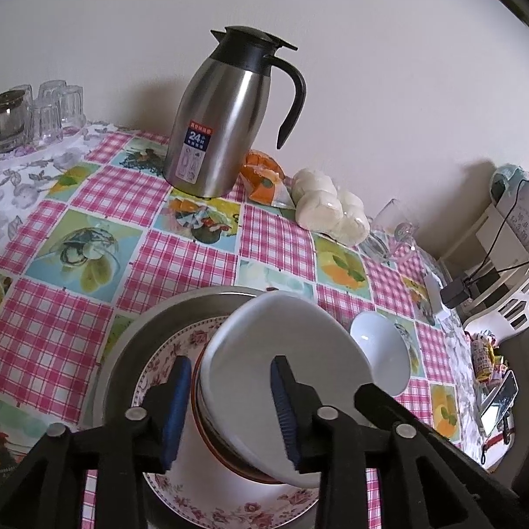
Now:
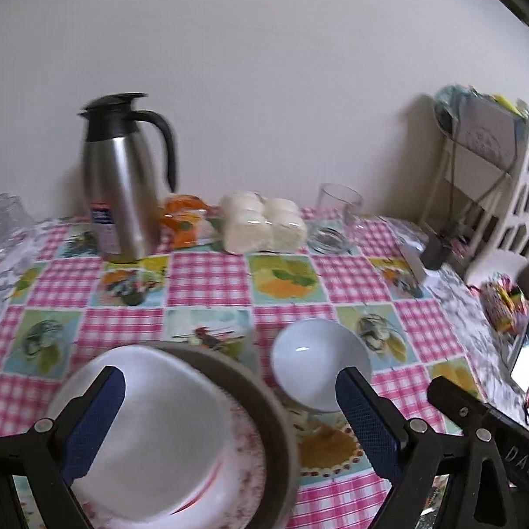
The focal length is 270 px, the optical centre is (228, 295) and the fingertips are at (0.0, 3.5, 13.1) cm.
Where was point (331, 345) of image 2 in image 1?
[381, 341]
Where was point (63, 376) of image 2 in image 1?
[114, 300]
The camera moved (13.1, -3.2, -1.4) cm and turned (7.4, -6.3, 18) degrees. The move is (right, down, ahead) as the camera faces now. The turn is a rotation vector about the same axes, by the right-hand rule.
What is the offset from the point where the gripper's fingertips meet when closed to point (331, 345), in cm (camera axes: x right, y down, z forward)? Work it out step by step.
In image 1: (381, 341)
Lens distortion: too large to triangulate
Estimated depth ≈ 30.2 cm
Right of the camera ≈ 12.2 cm
Down from the camera ≈ 6.0 cm
From the fingertips = (right, down, depth) - fingertips = (12.2, 6.0, 30.2) - (0.0, 3.5, 13.1) = (12.2, 2.5, 17.1) cm
Would the fingertips close on that exact spot? no
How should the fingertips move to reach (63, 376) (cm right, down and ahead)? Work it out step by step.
In image 1: (114, 300)
Lens distortion: too large to triangulate
Estimated depth ≈ 28.4 cm
Right of the camera ≈ -20.9 cm
Down from the camera ≈ 10.3 cm
From the fingertips = (right, down, depth) - fingertips = (-20.9, 10.3, 28.4) - (0.0, 3.5, 13.1) = (-20.9, 6.8, 15.3) cm
Would the fingertips close on that exact spot? no
